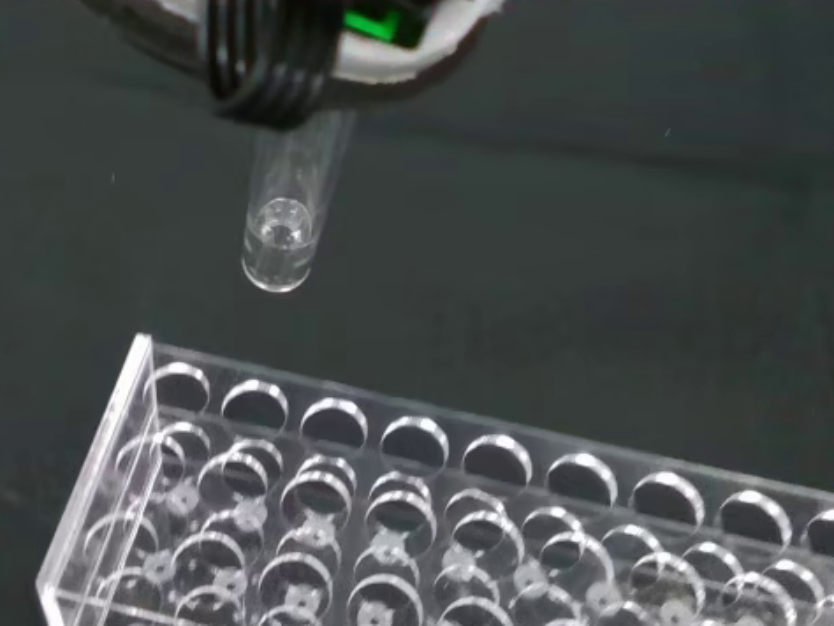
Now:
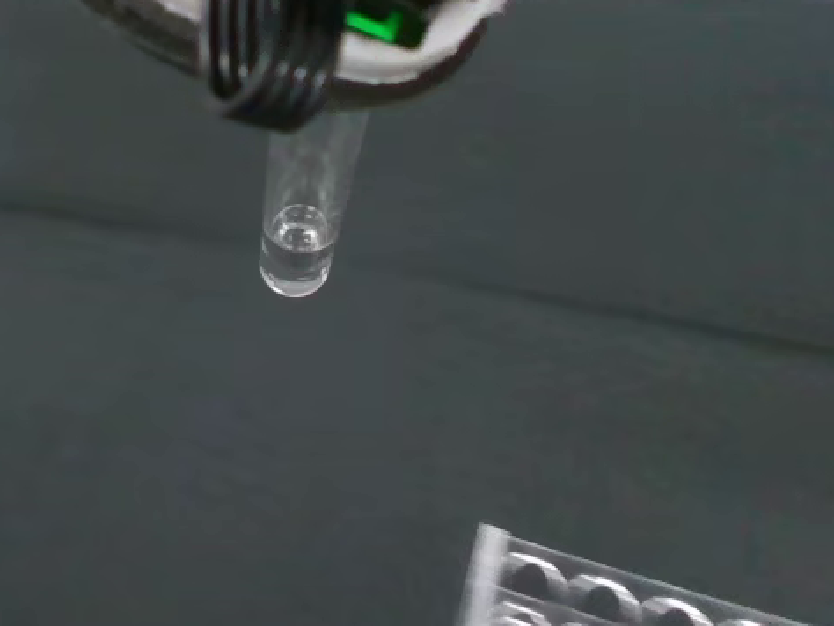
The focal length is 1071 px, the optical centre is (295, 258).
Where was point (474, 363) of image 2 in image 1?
[172, 179]
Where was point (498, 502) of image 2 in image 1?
[187, 324]
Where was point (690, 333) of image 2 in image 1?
[407, 137]
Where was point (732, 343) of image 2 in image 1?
[450, 146]
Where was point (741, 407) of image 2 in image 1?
[453, 210]
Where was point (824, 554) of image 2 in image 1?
[526, 354]
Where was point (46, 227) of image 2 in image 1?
out of view
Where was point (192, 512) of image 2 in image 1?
out of view
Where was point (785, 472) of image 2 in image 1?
[493, 273]
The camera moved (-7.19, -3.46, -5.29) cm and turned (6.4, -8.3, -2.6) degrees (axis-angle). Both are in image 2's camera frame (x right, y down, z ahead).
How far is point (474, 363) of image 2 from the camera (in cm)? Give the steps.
Same point in image 1: (172, 179)
Lens distortion: small
Corrected for the turn = (172, 179) rotated by (-6.4, 8.3, 2.6) degrees = (329, 297)
Disparity in x = 329 - 474 = -145 px
Pixels from centre = 329 - 295 = 34 px
Depth = (focal length * move right - pixels from centre * move ahead) / disparity = (1071 * (-7.19) - 34 * (-5.29)) / (-145) = (-7700.49 - (-179.86)) / (-145) = -7520.63 / (-145) = 51.9 cm
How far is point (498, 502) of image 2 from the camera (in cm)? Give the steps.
Same point in image 1: (187, 324)
Lens distortion: small
Corrected for the turn = (187, 324) rotated by (-6.4, 8.3, 2.6) degrees = (337, 444)
Disparity in x = 337 - 498 = -161 px
Pixels from centre = 337 - 295 = 42 px
Depth = (focal length * move right - pixels from centre * move ahead) / disparity = (1071 * (-7.19) - 42 * (-5.29)) / (-161) = (-7700.49 - (-222.18)) / (-161) = -7478.31 / (-161) = 46.4 cm
